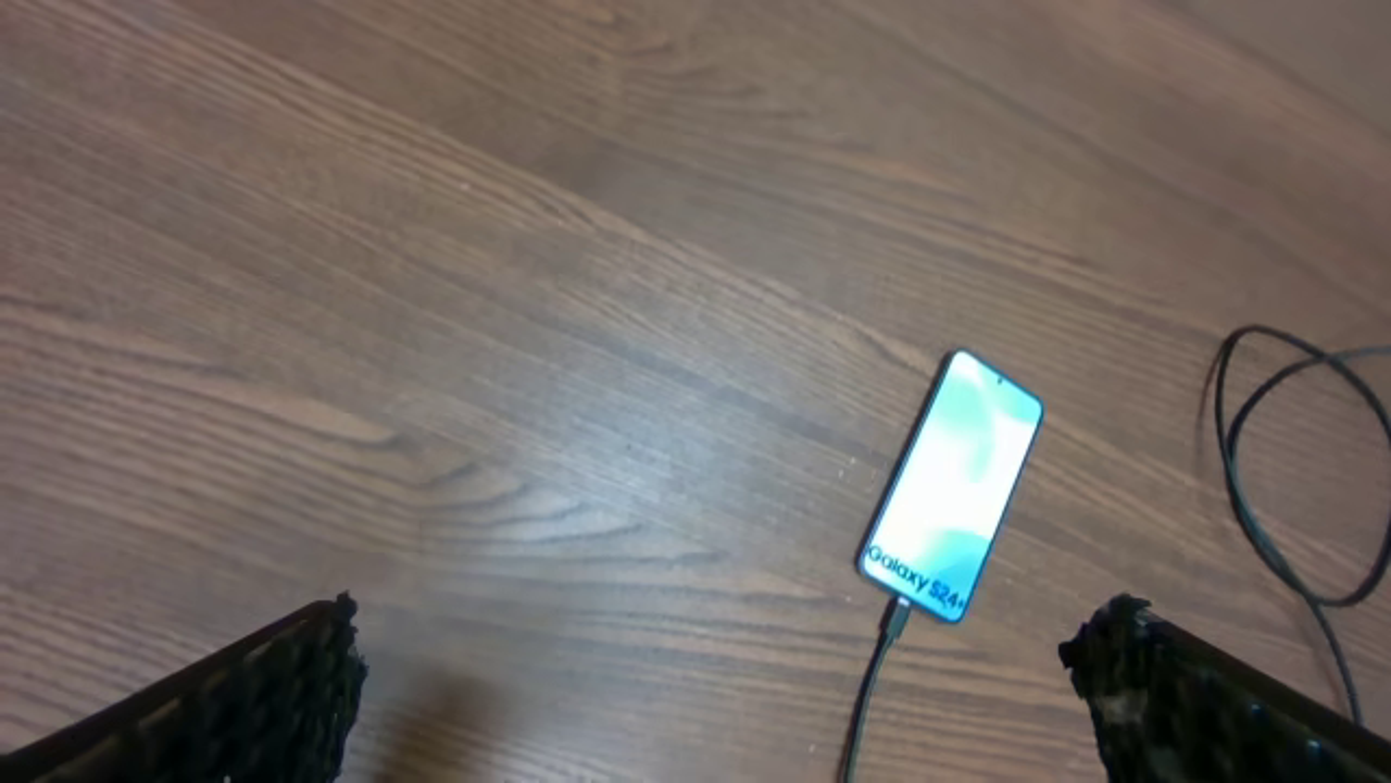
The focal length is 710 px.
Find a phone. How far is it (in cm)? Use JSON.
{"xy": [953, 488], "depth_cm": 43.3}
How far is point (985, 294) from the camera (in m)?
0.473
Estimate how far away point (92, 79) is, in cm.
35.1
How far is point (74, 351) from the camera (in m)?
0.331
